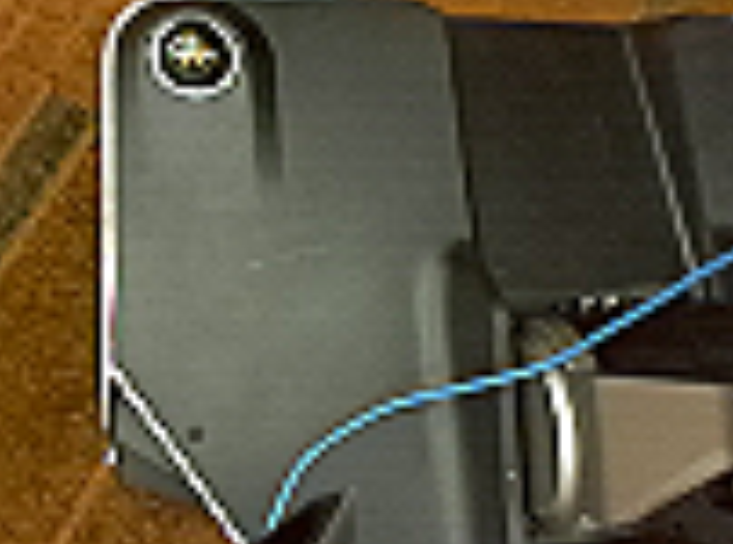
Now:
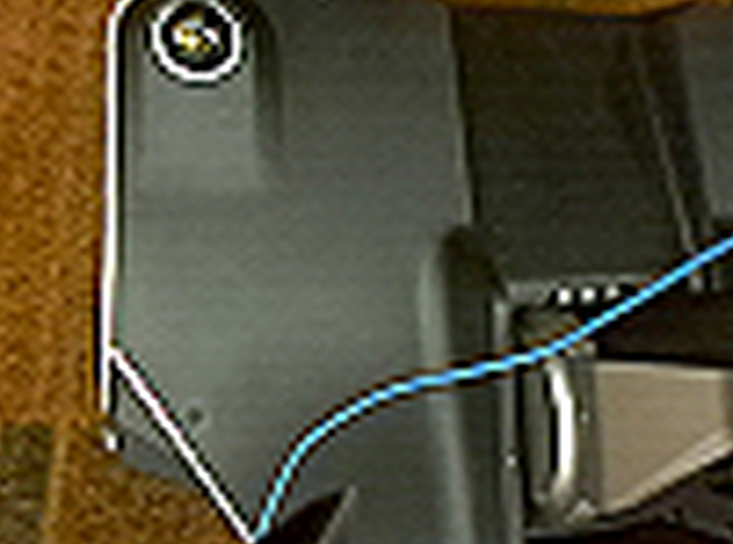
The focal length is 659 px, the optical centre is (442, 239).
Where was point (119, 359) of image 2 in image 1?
moved
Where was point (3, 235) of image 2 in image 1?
out of view
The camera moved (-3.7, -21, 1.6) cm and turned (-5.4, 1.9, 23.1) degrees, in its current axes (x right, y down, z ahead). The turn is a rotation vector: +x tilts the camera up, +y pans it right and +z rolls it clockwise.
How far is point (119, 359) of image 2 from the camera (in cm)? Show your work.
In image 1: it moved, so can't triangulate
Depth by eye ≈ 38.2 cm
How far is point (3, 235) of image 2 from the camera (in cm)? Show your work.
In image 1: out of view, so can't triangulate
Depth by eye ≈ 63.1 cm
